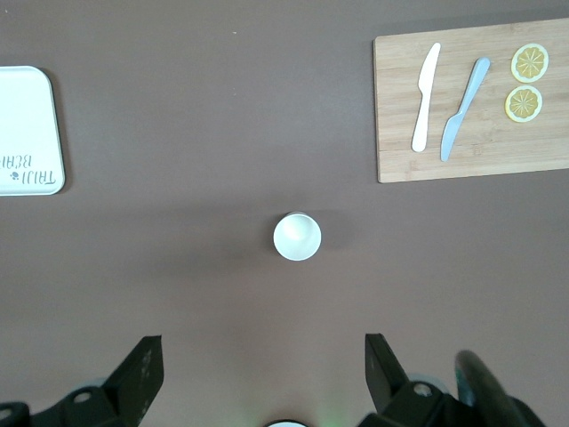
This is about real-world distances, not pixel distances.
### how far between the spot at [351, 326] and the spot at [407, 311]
11.0 centimeters

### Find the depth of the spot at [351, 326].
66.5 centimeters

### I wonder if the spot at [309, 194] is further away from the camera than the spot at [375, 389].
yes

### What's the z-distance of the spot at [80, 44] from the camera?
57.6 centimeters

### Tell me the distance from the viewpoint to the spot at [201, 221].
63.1 centimeters

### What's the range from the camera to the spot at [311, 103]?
58.8 centimeters

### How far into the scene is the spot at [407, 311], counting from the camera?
65.7 centimeters

